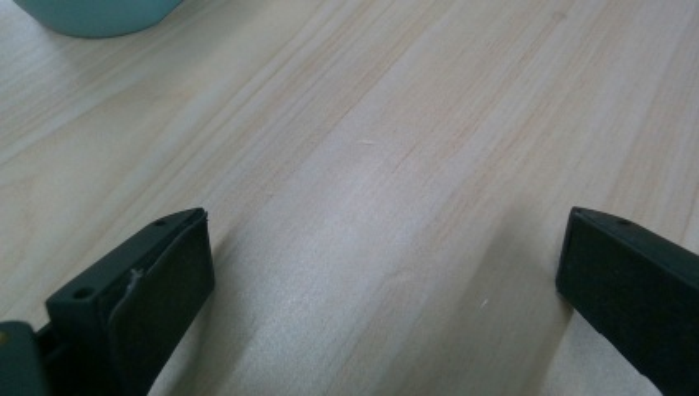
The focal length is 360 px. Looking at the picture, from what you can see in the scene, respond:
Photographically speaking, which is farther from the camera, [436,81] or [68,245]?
[436,81]

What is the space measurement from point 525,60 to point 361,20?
2.53 inches

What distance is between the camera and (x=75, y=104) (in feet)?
0.403

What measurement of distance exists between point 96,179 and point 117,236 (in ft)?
0.073

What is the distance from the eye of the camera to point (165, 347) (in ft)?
0.228

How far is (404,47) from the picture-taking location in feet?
0.445

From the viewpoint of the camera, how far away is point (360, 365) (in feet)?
0.291

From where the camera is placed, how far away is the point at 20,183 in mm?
110

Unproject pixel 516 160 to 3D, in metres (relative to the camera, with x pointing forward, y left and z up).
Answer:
(0.114, -0.053, 0.012)

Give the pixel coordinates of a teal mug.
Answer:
(99, 14)

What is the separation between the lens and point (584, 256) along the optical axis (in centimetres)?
7.8

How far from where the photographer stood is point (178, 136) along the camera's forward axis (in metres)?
0.117

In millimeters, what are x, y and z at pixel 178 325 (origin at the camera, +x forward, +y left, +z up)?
(73, 35, -26)

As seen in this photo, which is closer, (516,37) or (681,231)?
(681,231)

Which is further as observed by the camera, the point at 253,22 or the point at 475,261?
the point at 253,22

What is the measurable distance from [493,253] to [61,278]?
120 mm

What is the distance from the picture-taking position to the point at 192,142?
116 millimetres

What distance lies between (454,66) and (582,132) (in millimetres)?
49
